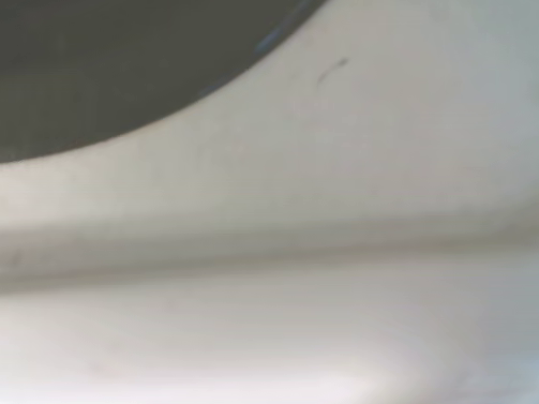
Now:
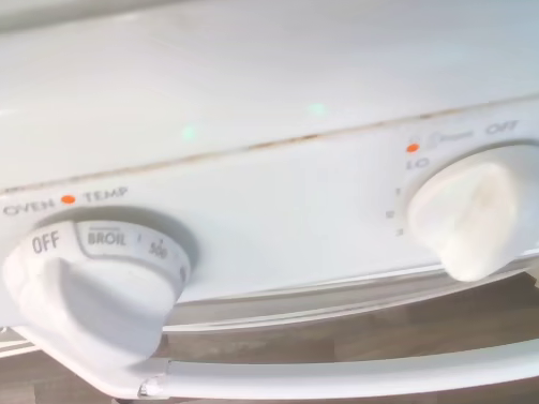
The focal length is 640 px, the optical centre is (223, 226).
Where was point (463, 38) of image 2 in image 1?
[370, 389]
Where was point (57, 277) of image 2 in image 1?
out of view
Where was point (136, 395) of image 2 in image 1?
out of view
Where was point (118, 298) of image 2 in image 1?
out of view
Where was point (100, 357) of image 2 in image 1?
out of view
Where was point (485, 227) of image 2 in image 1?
out of view
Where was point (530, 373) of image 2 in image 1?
out of view
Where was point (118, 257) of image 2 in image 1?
out of view
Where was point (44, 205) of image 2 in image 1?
out of view
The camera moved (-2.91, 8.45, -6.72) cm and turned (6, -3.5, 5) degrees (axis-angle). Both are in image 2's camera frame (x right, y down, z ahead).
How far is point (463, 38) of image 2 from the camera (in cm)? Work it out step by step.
In image 1: (370, 389)
Lens distortion: small
Without the rotation = (370, 389) rotated by (-6, 3.5, -5) degrees = (435, 450)
Parallax in y = 450 − 38 = 412 px
Pixels from centre = 450 − 226 = 224 px
Depth = (focal length × move down − pixels from centre × move ahead) ÷ parallax = (640 × 8.45 − 224 × (-6.72)) ÷ 412 = (5408 − (-1505.28)) ÷ 412 = 6913.28 ÷ 412 = 16.8 cm
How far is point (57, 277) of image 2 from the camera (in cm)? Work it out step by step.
In image 1: out of view, so can't triangulate
Depth ≈ 19.3 cm
